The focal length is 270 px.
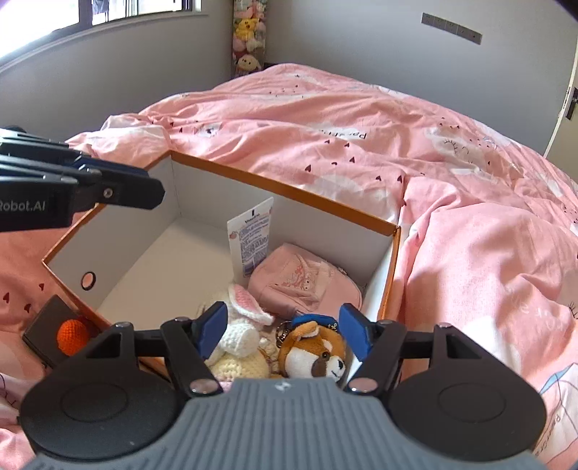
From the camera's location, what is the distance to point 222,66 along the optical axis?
1.826 m

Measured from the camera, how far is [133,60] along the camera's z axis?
1.135 metres

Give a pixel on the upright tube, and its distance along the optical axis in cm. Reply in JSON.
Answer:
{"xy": [251, 238], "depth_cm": 28.3}

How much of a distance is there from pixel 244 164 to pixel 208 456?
0.466 meters

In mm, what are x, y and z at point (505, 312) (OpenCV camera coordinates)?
(196, 61, 174)

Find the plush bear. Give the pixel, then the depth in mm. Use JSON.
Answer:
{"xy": [314, 356], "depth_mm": 219}

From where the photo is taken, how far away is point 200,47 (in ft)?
5.027

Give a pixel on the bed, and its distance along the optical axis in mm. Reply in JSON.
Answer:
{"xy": [470, 235], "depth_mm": 269}

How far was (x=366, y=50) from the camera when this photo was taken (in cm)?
154.1

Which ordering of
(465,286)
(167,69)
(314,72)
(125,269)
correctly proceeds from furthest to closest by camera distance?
(167,69)
(314,72)
(125,269)
(465,286)

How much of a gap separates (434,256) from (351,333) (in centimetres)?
22.3

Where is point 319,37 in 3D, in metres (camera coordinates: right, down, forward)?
(0.272, -1.569, 1.624)

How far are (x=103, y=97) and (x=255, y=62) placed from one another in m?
1.262

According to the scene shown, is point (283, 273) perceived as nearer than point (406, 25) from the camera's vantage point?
Yes

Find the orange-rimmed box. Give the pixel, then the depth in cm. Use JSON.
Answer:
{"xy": [394, 249], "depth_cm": 25.0}

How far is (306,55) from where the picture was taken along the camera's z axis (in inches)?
70.01

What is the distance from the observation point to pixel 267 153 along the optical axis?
0.466 metres

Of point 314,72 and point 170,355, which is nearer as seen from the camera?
point 170,355

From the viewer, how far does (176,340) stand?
0.260ft

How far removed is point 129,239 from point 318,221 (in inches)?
9.35

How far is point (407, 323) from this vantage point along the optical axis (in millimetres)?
261
